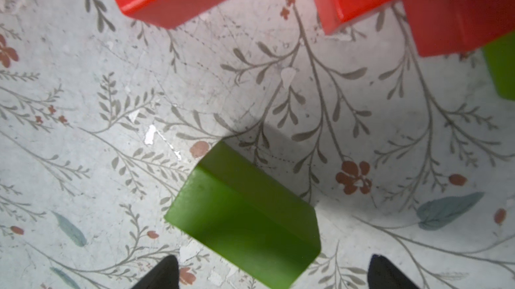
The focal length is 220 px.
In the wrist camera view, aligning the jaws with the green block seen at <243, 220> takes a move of 1 centimetre left and 2 centimetres up.
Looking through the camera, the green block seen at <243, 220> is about 9 centimetres away.
